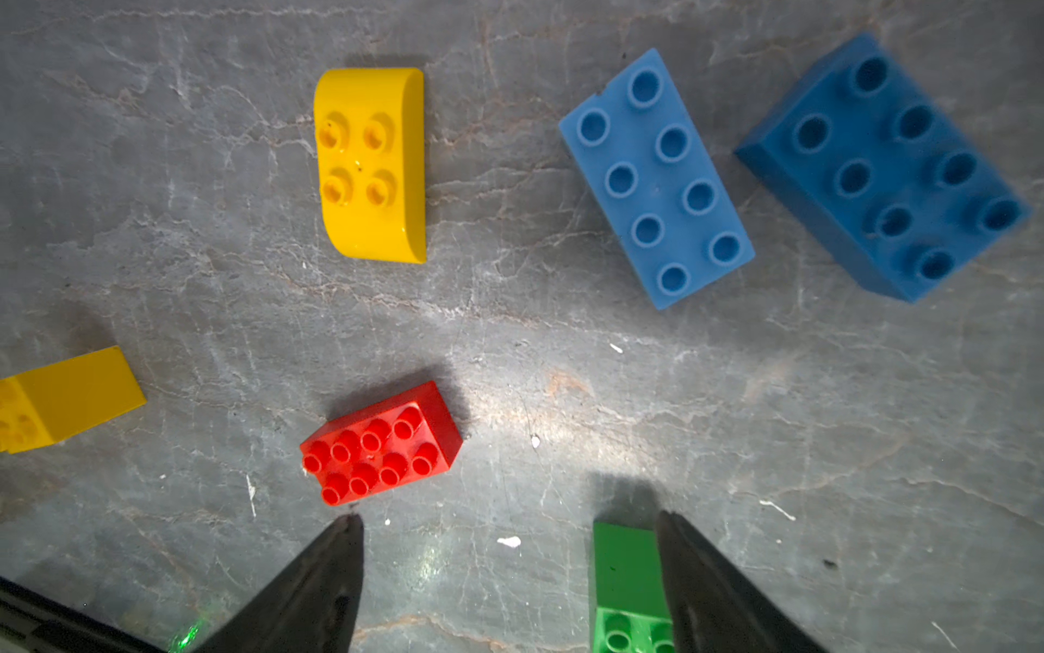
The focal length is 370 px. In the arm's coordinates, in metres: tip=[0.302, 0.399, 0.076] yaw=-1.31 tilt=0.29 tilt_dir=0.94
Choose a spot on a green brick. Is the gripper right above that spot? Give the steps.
Green brick: at (628, 587)
Going straight down, the gripper lands at: (541, 414)
Error right in the image ≈ 0.037 m
Error up in the image ≈ -0.050 m
Image right, in the arm's axes = (cos(yaw), sin(yaw)) = (cos(-1.31), sin(-1.31)) = (0.258, -0.966)
Image up, in the arm's axes = (-sin(yaw), cos(yaw)) = (0.966, 0.258)
Move = error right × image right + error up × image up = 0.037 × (0.258, -0.966) + (-0.050) × (0.966, 0.258) = (-0.039, -0.049) m
Target = tip + move = (0.302, 0.399) + (-0.039, -0.049) = (0.263, 0.350) m
Distance to move = √((-0.039)² + (-0.049)²) = 0.063 m
Lined up (within 0.02 m)? 0.063 ≥ 0.02, so no
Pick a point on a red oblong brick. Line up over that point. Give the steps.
Red oblong brick: at (380, 447)
Going straight down, the gripper lands at: (541, 414)
Error right in the image ≈ -0.062 m
Error up in the image ≈ -0.008 m
Image right, in the arm's axes = (cos(yaw), sin(yaw)) = (cos(-1.31), sin(-1.31)) = (0.258, -0.966)
Image up, in the arm's axes = (-sin(yaw), cos(yaw)) = (0.966, 0.258)
Move = error right × image right + error up × image up = -0.062 × (0.258, -0.966) + (-0.008) × (0.966, 0.258) = (-0.024, 0.058) m
Target = tip + move = (0.302, 0.399) + (-0.024, 0.058) = (0.278, 0.457) m
Distance to move = √((-0.024)² + 0.058²) = 0.063 m
Already lined up (within 0.02 m)? 0.063 ≥ 0.02, so no
